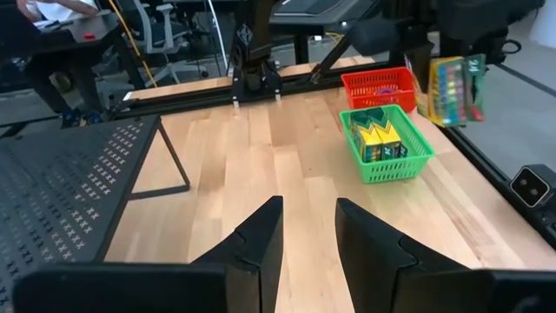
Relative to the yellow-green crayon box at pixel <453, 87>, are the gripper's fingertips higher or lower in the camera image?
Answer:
lower
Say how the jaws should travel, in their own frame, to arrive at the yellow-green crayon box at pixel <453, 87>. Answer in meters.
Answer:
right: 0.183 m / up: 0.024 m / forward: 0.226 m
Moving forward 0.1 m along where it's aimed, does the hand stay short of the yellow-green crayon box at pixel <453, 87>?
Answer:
yes
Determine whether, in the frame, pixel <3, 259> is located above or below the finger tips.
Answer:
below
